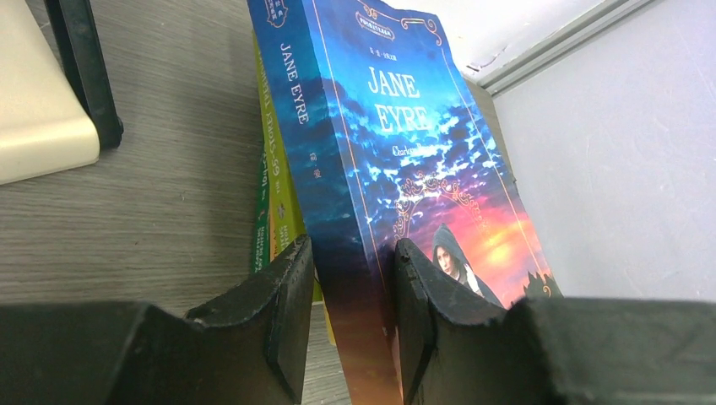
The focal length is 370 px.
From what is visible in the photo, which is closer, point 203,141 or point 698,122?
point 203,141

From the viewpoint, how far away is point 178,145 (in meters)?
0.241

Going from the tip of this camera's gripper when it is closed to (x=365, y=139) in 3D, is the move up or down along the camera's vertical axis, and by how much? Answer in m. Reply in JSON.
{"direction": "up", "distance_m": 0.044}

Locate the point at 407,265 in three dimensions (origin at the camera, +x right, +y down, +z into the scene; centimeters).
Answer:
(1.5, 1.8, 11.2)

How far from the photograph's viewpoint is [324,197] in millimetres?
132

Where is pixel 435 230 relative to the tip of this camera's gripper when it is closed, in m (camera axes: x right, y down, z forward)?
(0.039, -0.006, 0.021)

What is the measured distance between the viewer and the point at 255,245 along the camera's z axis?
0.249 meters

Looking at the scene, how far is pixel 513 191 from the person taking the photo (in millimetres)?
229

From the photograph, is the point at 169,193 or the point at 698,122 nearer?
the point at 169,193

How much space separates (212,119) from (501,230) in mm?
211

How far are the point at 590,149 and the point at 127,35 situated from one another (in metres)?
0.549

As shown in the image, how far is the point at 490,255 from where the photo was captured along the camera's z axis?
0.642 feet

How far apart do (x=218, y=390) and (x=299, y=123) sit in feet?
0.318

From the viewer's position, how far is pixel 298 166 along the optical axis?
0.133m

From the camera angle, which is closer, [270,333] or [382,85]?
[270,333]

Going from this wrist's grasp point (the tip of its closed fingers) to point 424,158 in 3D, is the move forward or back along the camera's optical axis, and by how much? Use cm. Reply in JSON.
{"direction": "forward", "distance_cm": 3.3}

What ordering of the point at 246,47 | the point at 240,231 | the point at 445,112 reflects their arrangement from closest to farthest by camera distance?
the point at 445,112, the point at 240,231, the point at 246,47

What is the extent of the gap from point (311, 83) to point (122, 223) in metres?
0.149

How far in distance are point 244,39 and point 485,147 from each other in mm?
220

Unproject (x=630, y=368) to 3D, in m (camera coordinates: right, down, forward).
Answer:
(0.023, 0.014, 0.031)

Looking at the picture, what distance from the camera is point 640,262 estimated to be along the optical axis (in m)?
0.443

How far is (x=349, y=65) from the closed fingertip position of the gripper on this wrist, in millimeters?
76

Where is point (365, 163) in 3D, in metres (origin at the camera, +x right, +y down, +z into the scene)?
(0.003, -0.016, 0.143)

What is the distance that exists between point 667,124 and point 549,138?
0.139 metres

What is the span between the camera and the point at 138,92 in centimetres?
23.6

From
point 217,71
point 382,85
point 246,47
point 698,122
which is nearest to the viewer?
point 382,85

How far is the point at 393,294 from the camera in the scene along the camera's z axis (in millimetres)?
133
